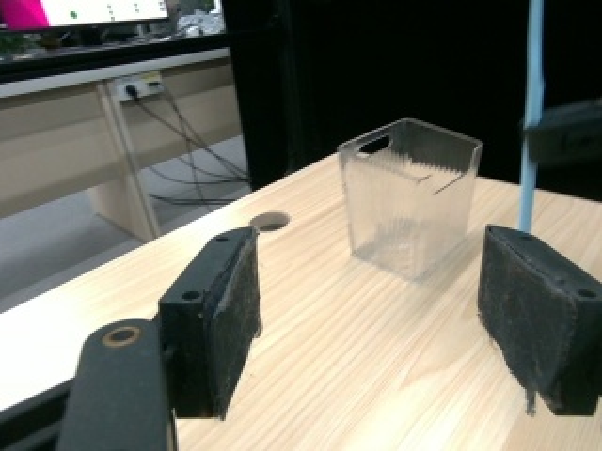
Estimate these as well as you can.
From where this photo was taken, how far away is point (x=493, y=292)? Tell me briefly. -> The depth of point (x=493, y=292) is 9.2 centimetres.
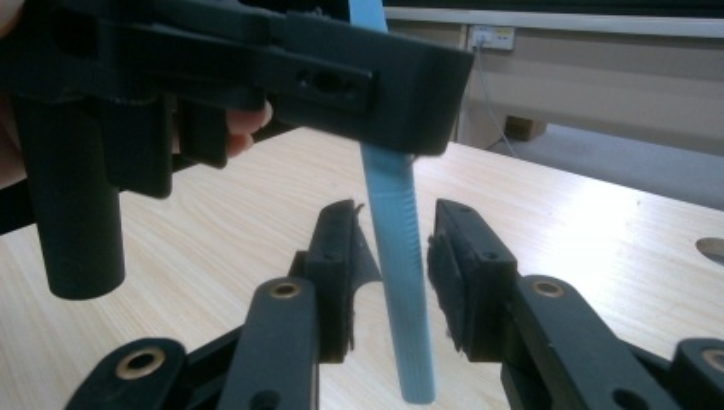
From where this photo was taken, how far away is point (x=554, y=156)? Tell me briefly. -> The depth of point (x=554, y=156) is 196.6 centimetres.
